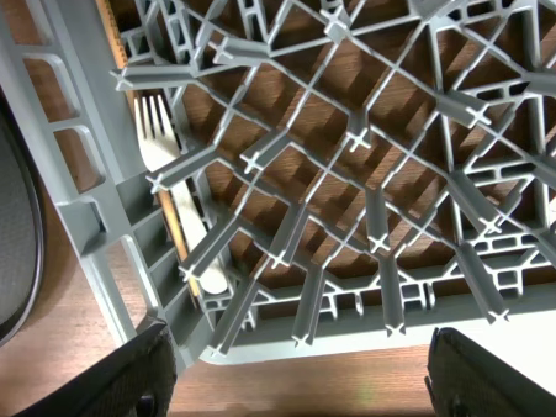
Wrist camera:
What is the remaining forward travel for the fingers to reach the grey rack at column 504, row 246, in millimeters? Tell me briefly. About 164 millimetres.
Determine the axial distance between the fingertips and the white fork at column 159, row 149. Answer in millimeters. Answer in a sentence. That'd be 168 millimetres.
How far across, left or right, is the white fork at column 159, row 149 from the jaws, in millimeters? Tell me briefly. Probably 90 millimetres to the left.
what sideways move puts the gripper in line with the grey rack at column 504, row 246, in millimeters? Tell me briefly. 137 millimetres to the right, approximately.
